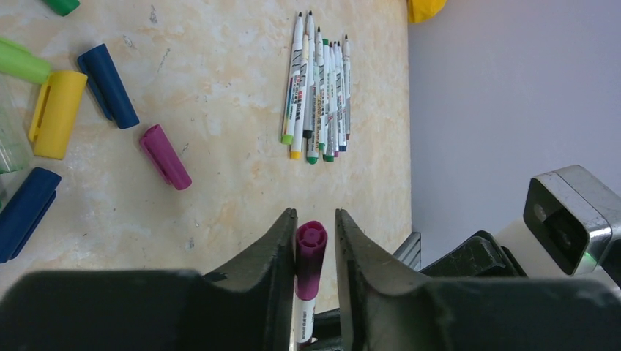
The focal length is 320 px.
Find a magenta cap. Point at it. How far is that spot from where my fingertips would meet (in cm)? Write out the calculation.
Where the fingertips would meet: pixel (315, 216), depth: about 14.9 cm
Magenta cap: pixel (156, 145), depth: about 18.2 cm
Forward = object depth - fingertip depth = 18.2 - 14.9 = 3.3 cm
Right of the fingertips: about -9.2 cm
Down from the fingertips: about -3.6 cm
Distance = sqrt(forward^2 + right^2 + down^2) = sqrt(3.3^2 + (-9.2)^2 + (-3.6)^2) = 10.4 cm
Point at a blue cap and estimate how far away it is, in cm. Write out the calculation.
Position in the image: (96, 63)
Edge pixels: (94, 96), (122, 83)
Span in pixels = sqrt((122 - 94)^2 + (96 - 83)^2) = 31 px
True span: about 1.5 cm
Distance = focal length * true span / span in pixels = 320 * 1.5 / 31 = 15.5 cm
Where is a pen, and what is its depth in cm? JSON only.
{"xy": [296, 47], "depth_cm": 30.9}
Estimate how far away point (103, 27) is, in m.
0.165
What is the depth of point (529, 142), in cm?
64.7
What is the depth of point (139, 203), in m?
0.184
